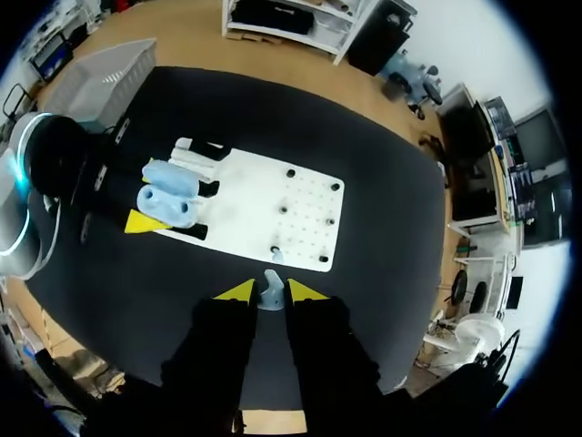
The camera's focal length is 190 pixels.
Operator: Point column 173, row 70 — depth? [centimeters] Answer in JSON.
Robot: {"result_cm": 29.9}
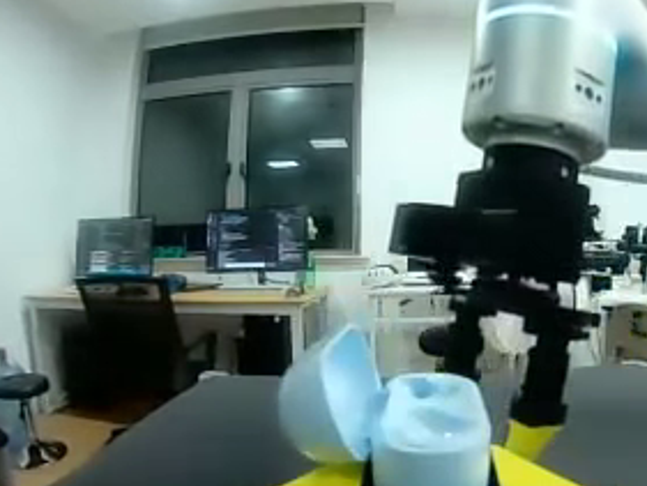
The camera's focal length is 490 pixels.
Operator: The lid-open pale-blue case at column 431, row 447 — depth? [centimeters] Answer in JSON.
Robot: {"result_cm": 9.3}
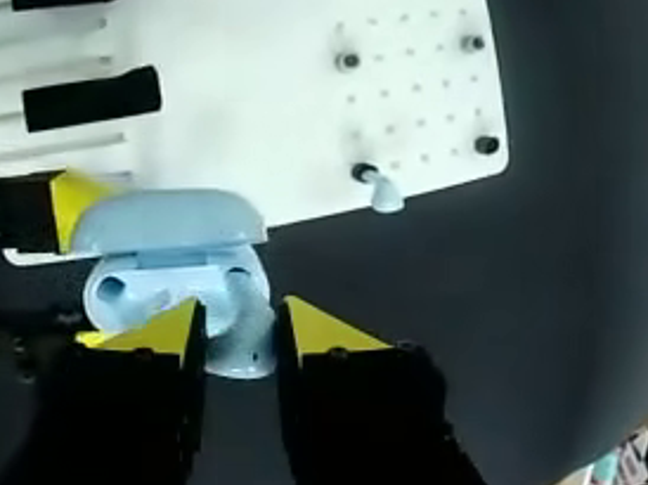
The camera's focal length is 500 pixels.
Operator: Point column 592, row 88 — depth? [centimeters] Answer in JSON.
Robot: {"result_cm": 31.2}
